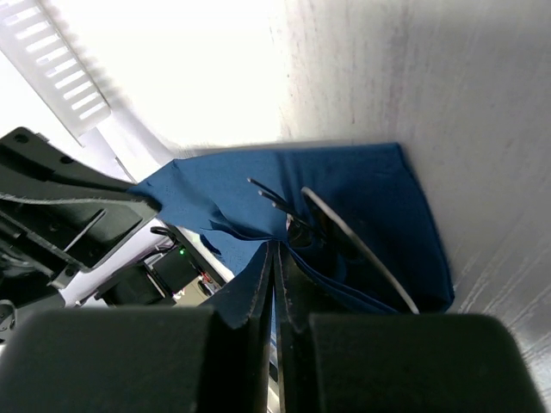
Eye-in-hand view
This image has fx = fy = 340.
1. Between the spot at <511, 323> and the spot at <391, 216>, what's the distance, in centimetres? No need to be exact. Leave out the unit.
3
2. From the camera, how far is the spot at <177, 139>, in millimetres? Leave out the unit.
208
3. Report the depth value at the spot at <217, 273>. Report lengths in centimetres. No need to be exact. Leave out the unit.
50
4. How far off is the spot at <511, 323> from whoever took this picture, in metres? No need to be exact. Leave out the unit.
0.07
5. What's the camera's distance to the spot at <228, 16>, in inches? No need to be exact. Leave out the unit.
3
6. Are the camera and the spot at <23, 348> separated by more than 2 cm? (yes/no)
yes
